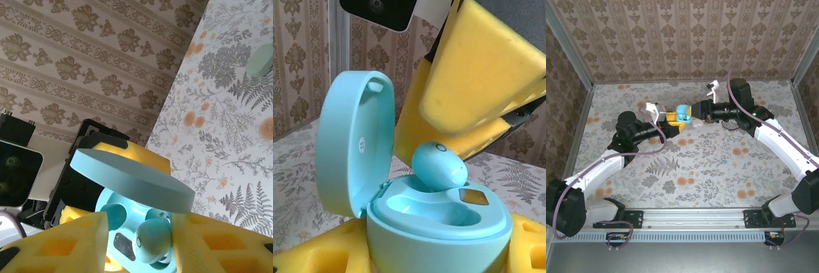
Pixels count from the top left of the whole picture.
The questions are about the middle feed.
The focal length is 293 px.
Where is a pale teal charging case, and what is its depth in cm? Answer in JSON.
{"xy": [437, 244], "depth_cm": 6.0}
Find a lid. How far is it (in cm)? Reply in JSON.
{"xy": [351, 139], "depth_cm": 6.3}
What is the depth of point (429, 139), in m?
0.12
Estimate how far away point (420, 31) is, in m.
0.73
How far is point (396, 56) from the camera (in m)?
0.78
